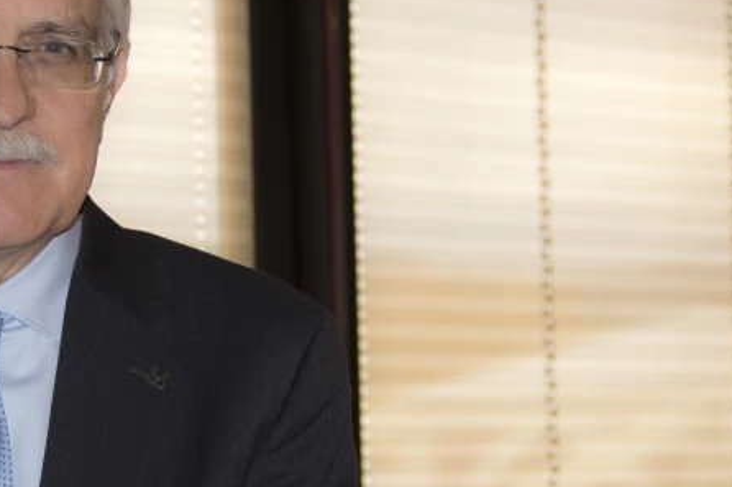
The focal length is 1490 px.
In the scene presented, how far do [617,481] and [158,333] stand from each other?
75.6 inches

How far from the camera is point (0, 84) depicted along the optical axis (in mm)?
1511

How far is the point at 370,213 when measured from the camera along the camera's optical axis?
298 centimetres

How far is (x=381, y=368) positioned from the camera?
2992 millimetres

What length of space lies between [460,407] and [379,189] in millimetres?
490

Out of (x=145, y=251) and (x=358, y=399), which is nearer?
(x=145, y=251)

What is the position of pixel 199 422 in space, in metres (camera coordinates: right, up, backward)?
(-0.17, -0.19, -1.55)

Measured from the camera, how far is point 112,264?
1647mm

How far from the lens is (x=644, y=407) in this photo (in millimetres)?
3341

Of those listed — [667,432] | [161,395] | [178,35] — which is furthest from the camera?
[667,432]

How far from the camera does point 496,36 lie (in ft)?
10.4

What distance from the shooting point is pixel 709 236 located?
347cm

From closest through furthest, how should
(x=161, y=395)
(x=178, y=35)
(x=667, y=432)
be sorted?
(x=161, y=395)
(x=178, y=35)
(x=667, y=432)

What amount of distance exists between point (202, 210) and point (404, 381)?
0.55 metres

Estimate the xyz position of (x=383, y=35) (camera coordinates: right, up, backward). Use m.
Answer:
(0.03, 0.42, -3.01)

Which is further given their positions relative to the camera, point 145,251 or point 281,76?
point 281,76

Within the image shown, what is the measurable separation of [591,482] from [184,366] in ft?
6.10

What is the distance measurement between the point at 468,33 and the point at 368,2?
26 cm

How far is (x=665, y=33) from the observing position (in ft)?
11.2

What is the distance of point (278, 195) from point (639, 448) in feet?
3.45

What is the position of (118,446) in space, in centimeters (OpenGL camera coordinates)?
(-25, -21, -150)

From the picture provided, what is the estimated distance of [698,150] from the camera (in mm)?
3461
